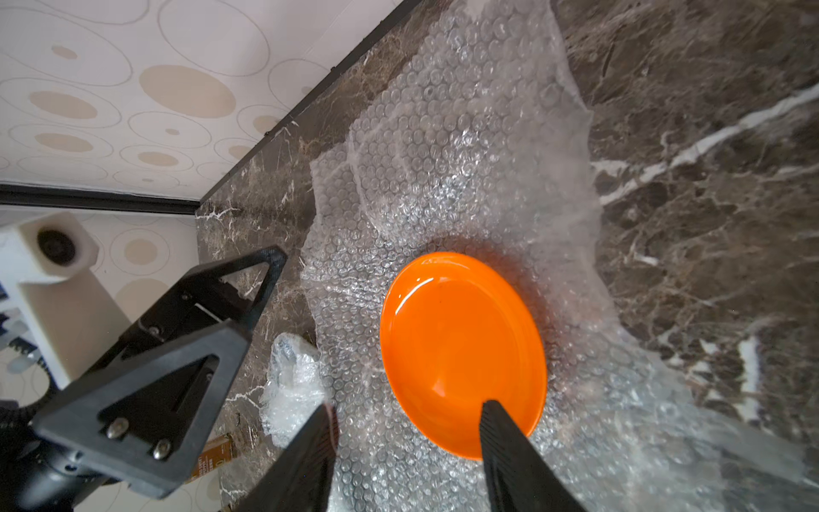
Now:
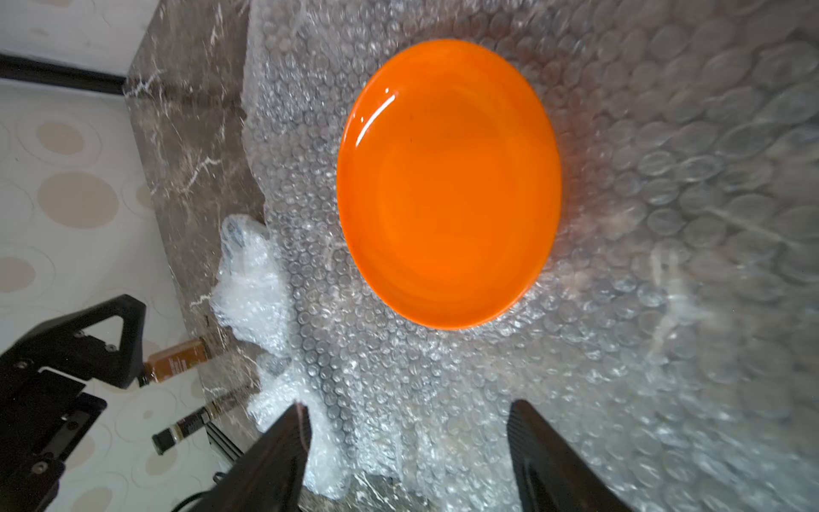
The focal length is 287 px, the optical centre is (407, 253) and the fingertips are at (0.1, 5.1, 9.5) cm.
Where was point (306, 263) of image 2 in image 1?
[348, 380]
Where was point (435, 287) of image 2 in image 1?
[453, 415]
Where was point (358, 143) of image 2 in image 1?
[399, 300]
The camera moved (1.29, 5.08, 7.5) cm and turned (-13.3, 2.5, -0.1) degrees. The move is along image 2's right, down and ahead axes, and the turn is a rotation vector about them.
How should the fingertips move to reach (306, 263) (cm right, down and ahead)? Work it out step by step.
In image 1: (348, 380)
Lens distortion: small, but non-square pixels can throw off triangulation
Depth ≈ 29.4 cm
Right of the camera = (x - centre x) · depth / focal length = (306 - 407) · 29.4 / 287 = -10.3 cm
Down from the camera = (y - centre y) · depth / focal length = (263 - 253) · 29.4 / 287 = 1.0 cm
Offset = (right, down, depth) - fingertips = (-10.3, 1.0, 29.4) - (0.1, 5.1, 9.5) = (-10.4, -4.1, 19.9) cm
Between the fingers? no
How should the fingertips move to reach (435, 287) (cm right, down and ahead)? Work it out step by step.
In image 1: (453, 415)
Lens distortion: small, but non-square pixels can throw off triangulation
Depth ≈ 19.2 cm
Right of the camera ≈ 1.8 cm
Down from the camera ≈ 2.1 cm
Offset = (right, down, depth) - fingertips = (1.8, 2.1, 19.2) - (0.1, 5.1, 9.5) = (1.7, -3.0, 9.7) cm
Between the fingers? no
